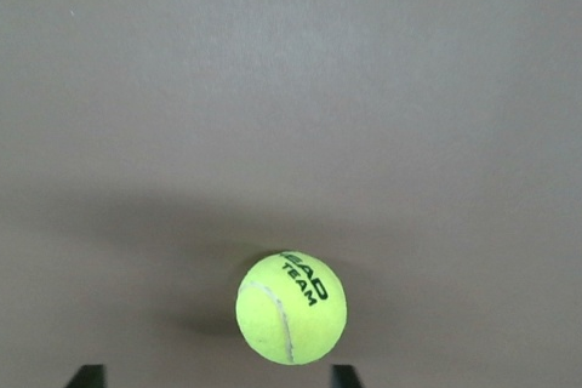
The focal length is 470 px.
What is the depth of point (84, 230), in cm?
30.5
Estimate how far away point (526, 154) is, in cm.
29.6
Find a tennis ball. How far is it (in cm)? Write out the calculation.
Pixel: (290, 303)
Edge pixels: (291, 251), (291, 364)
Apparent size = 364 − 251 = 113 px
True size ≈ 6.5 cm
Depth = focal length × true size ÷ apparent size = 470 × 6.5 ÷ 113 = 27.0 cm
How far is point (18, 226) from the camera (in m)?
0.304
